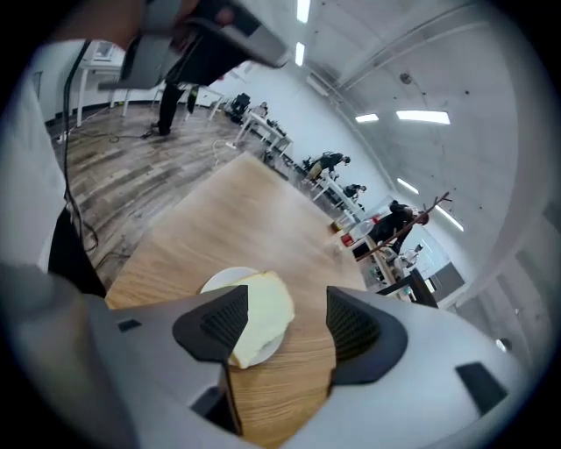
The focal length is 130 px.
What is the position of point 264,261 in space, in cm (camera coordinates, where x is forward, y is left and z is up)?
(29.8, 4.4, -8.9)

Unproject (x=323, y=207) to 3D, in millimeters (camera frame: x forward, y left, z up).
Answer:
(4679, -1476, 584)

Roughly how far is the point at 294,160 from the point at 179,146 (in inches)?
193.26

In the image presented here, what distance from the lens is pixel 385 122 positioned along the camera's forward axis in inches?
133.28

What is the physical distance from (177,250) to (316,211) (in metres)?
0.71

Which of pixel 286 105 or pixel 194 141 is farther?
pixel 286 105

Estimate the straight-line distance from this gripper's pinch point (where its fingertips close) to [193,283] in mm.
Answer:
155

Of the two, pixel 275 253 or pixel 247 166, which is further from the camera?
pixel 247 166

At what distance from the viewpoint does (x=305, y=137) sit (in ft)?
16.39

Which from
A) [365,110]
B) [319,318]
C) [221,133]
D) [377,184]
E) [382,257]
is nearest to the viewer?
[319,318]

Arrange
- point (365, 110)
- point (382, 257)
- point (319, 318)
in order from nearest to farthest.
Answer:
point (319, 318) < point (382, 257) < point (365, 110)

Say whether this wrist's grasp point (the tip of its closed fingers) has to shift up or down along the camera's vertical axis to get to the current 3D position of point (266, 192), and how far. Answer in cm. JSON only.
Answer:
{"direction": "up", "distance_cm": 17.3}

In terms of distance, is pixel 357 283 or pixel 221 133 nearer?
pixel 357 283

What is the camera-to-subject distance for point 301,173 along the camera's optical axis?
5639 millimetres

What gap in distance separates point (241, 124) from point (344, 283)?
6.20 metres

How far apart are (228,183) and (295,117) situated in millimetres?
5942

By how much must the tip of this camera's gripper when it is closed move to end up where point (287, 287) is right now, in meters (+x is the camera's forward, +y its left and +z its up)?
(0.188, -0.018, -0.097)

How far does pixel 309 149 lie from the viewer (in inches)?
207.90

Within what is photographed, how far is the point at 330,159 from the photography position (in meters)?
3.91

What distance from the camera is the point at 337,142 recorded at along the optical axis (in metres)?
4.98

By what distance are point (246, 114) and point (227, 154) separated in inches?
153.62

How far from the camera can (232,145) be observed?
104.96 inches

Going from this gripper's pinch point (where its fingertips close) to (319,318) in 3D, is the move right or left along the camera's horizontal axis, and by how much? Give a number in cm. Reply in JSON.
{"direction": "right", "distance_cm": 9.8}

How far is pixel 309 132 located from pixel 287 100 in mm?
1627

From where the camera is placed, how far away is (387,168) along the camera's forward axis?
16.121 feet

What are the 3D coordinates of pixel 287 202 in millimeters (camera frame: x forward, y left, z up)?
(578, -17, 94)

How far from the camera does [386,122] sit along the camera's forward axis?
3344mm
